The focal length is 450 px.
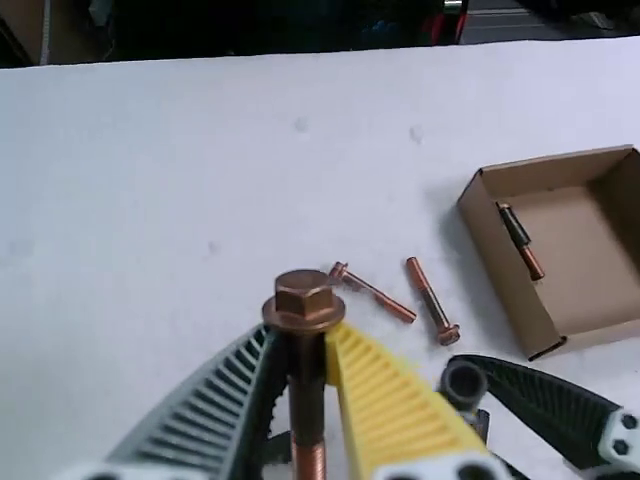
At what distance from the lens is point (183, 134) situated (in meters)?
0.410

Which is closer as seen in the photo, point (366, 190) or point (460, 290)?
point (460, 290)

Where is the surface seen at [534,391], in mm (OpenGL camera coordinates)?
(84, -60, -179)

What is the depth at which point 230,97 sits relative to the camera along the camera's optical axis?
440 mm

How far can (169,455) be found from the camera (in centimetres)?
7.9

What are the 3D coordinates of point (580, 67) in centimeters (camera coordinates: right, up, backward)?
(30.1, 20.1, -52.5)

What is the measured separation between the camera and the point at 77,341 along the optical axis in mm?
311

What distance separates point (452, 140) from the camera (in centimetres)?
44.3

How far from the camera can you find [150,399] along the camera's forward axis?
0.298 m

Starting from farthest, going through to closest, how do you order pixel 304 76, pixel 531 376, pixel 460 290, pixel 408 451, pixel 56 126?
pixel 304 76 > pixel 56 126 > pixel 460 290 > pixel 531 376 > pixel 408 451

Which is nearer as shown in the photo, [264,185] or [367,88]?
[264,185]

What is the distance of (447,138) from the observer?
1.455ft

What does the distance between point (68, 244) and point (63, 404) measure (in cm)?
11.9

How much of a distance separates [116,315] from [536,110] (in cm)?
44.7

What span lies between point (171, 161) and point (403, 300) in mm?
231

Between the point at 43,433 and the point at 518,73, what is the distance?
1.793 feet

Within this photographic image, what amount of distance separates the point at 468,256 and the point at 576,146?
19.0cm

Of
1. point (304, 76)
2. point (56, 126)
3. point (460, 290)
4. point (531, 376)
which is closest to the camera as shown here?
point (531, 376)

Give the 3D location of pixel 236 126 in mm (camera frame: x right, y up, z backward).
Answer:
(-79, 106, -422)

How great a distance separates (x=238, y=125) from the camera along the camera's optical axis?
0.423 meters

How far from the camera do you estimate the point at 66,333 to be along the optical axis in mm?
313

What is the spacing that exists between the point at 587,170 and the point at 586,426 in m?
0.306

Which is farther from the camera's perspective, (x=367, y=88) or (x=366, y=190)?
(x=367, y=88)
